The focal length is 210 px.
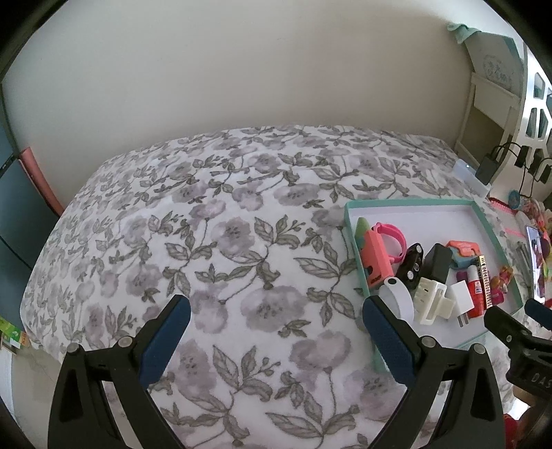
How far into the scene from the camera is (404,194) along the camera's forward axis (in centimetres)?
33.6

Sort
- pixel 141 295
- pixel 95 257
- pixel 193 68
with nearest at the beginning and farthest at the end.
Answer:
pixel 141 295 < pixel 95 257 < pixel 193 68

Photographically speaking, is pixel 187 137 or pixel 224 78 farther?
pixel 187 137

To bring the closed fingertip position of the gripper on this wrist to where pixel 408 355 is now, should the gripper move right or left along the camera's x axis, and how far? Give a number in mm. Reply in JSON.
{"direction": "right", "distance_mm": 51}

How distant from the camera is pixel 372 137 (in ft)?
1.530

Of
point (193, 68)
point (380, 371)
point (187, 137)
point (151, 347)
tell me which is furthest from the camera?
point (187, 137)

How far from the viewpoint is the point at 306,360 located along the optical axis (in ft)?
0.660

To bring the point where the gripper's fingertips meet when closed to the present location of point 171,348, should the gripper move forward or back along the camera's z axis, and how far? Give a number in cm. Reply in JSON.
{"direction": "back", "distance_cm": 4.9}

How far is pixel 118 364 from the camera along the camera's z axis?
50 millimetres

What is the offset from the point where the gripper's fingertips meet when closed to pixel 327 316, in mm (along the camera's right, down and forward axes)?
(61, 56, 98)

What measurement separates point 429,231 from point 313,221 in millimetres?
195

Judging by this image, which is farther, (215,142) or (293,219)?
(215,142)

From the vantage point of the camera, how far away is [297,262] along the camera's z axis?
27.7 cm

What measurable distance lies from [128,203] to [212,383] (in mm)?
429

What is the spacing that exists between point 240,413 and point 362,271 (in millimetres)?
211

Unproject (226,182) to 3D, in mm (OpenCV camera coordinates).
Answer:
(-95, -107, 397)

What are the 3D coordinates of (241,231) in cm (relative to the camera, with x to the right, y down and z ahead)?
(-5.1, -0.9, 31.8)

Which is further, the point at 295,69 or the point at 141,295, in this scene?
the point at 295,69

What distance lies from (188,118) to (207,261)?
0.516 metres

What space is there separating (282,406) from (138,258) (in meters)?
0.310

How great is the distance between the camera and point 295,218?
0.323 metres

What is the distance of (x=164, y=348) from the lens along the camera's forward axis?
0.246 feet

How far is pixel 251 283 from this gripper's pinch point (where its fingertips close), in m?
0.140

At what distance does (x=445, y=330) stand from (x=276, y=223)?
0.949ft

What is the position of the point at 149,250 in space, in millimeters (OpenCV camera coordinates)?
(-211, 23, 313)

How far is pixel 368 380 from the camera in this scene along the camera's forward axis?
17.5cm

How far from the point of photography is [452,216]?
0.952 feet
